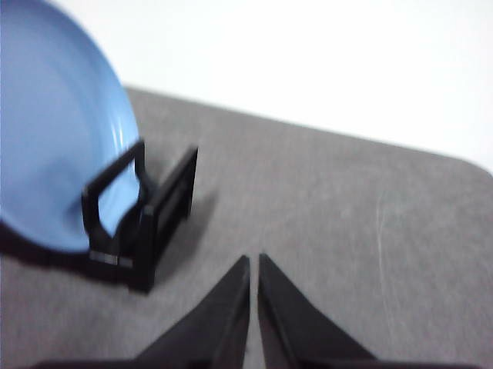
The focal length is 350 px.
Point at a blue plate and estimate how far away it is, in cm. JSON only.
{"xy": [69, 119], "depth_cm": 31.8}
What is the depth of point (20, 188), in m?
0.259
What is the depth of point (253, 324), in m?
0.269
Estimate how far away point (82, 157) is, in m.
0.329
